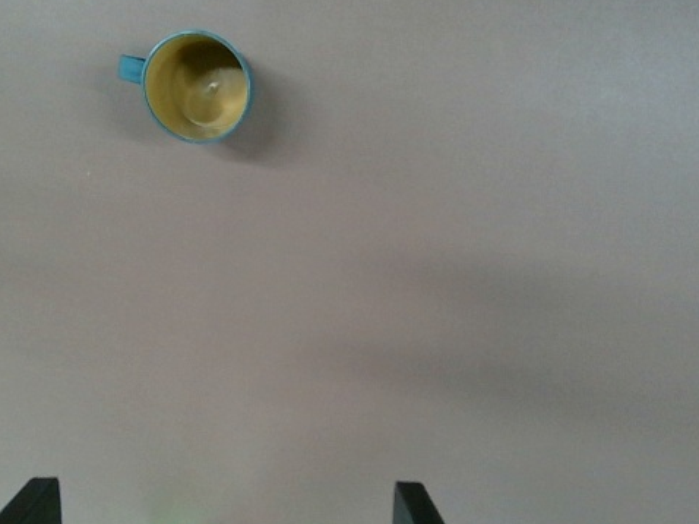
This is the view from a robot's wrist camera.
- Horizontally speaking, is the cup near <196, 79> right of the tool tip?
- No.
- In the direction the gripper is pointing, how far off is the cup near <196, 79>?
- 37.8 centimeters.
